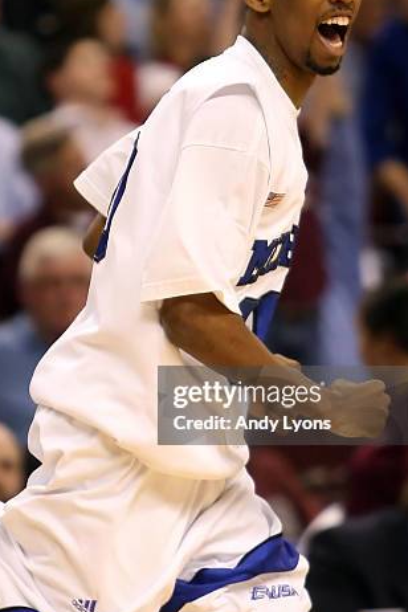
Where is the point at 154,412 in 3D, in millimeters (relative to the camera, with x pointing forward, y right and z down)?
(6237, -82, 176)

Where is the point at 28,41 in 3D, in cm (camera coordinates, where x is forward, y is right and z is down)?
(1469, -68, -103)

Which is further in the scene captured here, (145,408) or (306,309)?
(306,309)

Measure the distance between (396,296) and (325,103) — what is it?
2.36 meters

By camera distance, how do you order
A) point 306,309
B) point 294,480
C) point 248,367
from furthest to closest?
point 306,309
point 294,480
point 248,367

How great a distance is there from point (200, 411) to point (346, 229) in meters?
7.48

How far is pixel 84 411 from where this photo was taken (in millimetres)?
6296

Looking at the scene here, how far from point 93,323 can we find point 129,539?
37 centimetres

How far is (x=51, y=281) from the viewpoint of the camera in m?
11.8

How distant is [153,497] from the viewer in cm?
639

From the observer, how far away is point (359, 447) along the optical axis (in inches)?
407

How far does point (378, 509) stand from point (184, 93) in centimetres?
408

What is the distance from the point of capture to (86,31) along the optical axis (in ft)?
47.6

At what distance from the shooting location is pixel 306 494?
10.8m

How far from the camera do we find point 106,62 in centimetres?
1406

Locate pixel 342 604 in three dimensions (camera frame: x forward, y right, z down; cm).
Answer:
(925, 34, 73)

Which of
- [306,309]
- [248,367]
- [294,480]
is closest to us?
[248,367]

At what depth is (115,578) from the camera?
6290 millimetres

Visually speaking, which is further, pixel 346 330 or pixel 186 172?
pixel 346 330

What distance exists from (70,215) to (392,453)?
2.81m

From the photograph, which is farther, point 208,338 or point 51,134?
point 51,134

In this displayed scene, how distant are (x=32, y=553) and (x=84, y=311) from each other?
44 centimetres

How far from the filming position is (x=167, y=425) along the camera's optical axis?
244 inches
